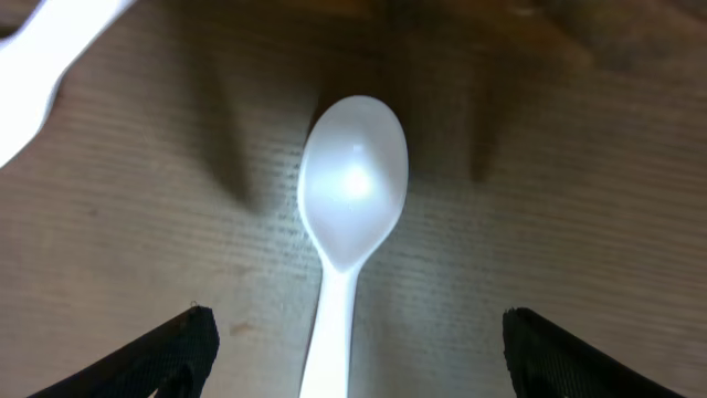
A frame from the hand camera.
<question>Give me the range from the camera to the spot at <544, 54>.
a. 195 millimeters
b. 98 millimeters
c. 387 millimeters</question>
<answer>b</answer>
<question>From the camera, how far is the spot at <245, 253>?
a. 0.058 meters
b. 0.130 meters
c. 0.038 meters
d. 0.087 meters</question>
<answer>b</answer>
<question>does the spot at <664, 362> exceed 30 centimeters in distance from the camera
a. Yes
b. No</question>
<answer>b</answer>
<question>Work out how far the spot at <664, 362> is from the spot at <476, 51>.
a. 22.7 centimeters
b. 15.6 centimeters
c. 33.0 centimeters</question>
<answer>b</answer>
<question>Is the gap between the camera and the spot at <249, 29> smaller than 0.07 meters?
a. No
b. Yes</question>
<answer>a</answer>
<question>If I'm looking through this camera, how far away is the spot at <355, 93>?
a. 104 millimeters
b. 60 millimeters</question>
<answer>a</answer>
